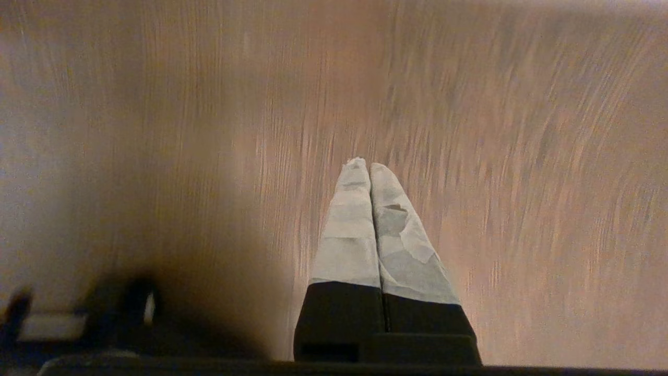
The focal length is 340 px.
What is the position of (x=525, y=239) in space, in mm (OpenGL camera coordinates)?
(348, -92, -612)

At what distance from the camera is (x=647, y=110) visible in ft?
1.878

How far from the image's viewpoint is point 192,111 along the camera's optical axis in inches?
21.65

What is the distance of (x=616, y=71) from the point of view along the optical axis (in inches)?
21.95

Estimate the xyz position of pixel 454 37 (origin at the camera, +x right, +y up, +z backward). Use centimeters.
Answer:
(19.3, 24.4, -53.9)

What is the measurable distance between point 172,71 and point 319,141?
26.1cm

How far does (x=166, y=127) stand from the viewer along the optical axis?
554mm

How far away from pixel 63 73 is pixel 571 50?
2.711 feet

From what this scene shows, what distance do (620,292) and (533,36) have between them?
1.677ft

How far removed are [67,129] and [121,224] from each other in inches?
7.02

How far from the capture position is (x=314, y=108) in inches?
21.81

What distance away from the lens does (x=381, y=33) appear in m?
0.535

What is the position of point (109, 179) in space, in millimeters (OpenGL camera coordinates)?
(-383, 16, -566)

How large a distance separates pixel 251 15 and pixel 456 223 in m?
0.488

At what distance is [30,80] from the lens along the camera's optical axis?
535mm

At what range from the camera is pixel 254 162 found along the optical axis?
0.568 metres

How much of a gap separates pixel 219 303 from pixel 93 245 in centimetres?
24.1

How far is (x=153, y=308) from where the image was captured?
1.946ft
